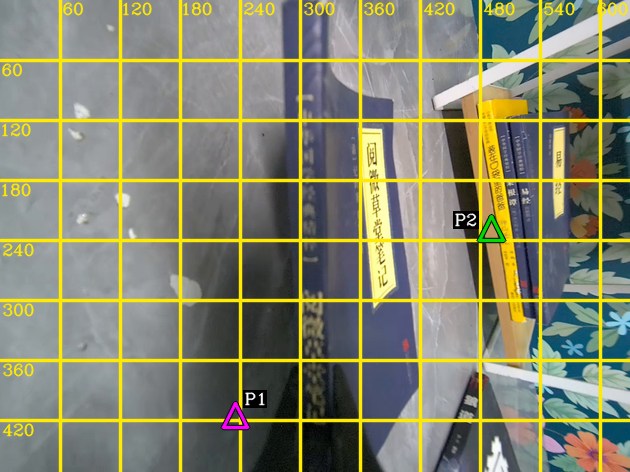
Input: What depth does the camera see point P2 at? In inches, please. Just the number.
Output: 10.6
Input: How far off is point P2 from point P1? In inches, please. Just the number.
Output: 10.8
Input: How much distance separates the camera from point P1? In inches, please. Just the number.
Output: 4.3
